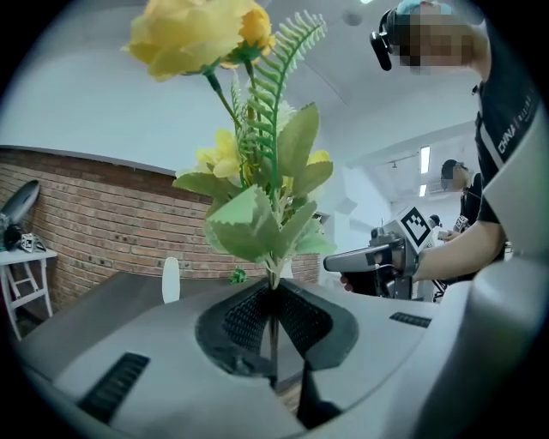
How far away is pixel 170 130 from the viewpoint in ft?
2.073

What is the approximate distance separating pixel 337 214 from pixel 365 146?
3.181ft

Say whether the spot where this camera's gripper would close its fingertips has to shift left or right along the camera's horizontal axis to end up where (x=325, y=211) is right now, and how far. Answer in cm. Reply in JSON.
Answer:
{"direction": "right", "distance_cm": 60.1}

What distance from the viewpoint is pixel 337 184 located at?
1483 mm

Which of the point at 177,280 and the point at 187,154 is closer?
the point at 177,280

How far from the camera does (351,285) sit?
19.5cm

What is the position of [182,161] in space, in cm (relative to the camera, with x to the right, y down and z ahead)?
(-58.3, -35.4, 68.3)

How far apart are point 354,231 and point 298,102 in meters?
2.257

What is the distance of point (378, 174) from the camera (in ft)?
9.760

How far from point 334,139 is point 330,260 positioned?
83.79 inches

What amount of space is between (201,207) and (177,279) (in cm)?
54.0

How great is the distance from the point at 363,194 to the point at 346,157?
4.156ft

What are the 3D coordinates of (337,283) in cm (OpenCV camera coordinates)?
(71.2, 74.9, 128.3)

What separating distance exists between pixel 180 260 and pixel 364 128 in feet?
7.951

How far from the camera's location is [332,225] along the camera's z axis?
4.891ft

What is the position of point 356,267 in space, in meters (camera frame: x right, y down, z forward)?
(0.117, 0.072, 0.161)

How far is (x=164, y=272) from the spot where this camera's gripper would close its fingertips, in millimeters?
578

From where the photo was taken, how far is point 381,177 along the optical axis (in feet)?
10.020

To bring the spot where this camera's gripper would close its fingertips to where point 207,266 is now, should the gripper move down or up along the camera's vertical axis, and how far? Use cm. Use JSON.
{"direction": "down", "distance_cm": 29.7}

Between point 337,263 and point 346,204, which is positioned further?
point 346,204

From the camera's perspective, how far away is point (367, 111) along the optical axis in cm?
125.5

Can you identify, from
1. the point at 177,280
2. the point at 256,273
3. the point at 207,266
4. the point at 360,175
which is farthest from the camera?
the point at 360,175

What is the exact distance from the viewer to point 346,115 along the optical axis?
1534 mm

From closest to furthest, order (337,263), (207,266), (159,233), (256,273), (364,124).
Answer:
(337,263) < (159,233) < (207,266) < (256,273) < (364,124)

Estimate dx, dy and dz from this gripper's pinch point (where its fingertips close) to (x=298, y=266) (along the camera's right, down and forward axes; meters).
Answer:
(0.246, 0.474, 1.214)

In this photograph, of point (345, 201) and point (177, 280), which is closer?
point (177, 280)

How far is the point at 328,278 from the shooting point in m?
1.383
